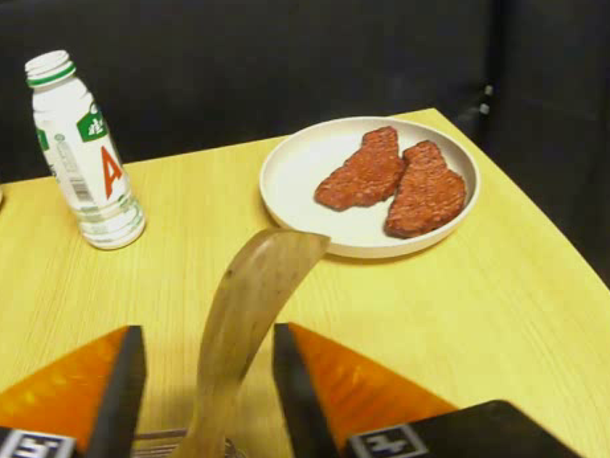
<question>whats closer to the camera the table at [522, 317] or pixel [297, 97]
a. the table at [522, 317]
b. pixel [297, 97]</question>
<answer>a. the table at [522, 317]</answer>
<question>Which of these is closer to the viewer: the plate at [305, 182] or the bottle at [81, 150]?
a. the plate
b. the bottle</question>
<answer>b. the bottle</answer>
<question>How far away does pixel [158, 107] sit from the point where this was shot?
a. 32 inches
b. 22 inches</question>
<answer>b. 22 inches</answer>
<question>Which one is less deep in the scene, pixel [269, 405] or pixel [192, 220]?
a. pixel [269, 405]
b. pixel [192, 220]</question>
<answer>a. pixel [269, 405]</answer>
<question>distance camera pixel [138, 174]
a. 10 inches
b. 35 inches
c. 18 inches</question>
<answer>c. 18 inches</answer>
<question>Which is the far one, pixel [307, 183] or pixel [455, 379]?
a. pixel [307, 183]
b. pixel [455, 379]</question>
<answer>a. pixel [307, 183]</answer>
